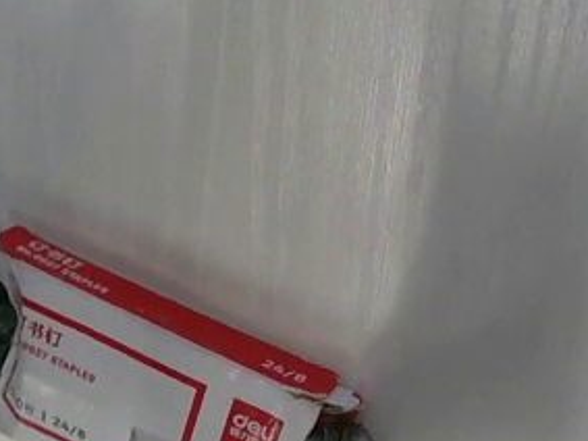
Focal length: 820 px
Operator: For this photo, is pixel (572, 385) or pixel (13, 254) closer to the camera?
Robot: pixel (572, 385)
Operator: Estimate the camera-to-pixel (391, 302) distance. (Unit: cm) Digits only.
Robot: 13.4
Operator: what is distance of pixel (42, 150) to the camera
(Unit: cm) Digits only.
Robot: 15.2
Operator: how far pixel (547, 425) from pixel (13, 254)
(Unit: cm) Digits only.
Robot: 10.0
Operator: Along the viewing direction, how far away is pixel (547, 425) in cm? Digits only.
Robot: 12.9
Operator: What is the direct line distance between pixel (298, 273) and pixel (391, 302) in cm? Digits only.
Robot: 1.7
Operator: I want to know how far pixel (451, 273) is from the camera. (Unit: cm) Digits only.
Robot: 12.9
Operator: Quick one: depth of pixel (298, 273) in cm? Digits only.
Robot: 13.9
